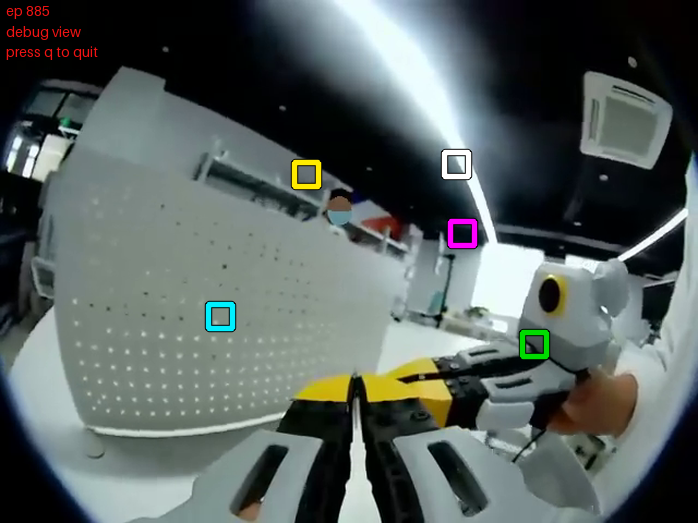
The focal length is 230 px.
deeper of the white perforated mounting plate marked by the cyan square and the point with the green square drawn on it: the white perforated mounting plate marked by the cyan square
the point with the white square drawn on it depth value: 2.90 m
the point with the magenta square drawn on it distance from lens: 5.02 m
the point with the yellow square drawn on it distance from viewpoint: 3.36 m
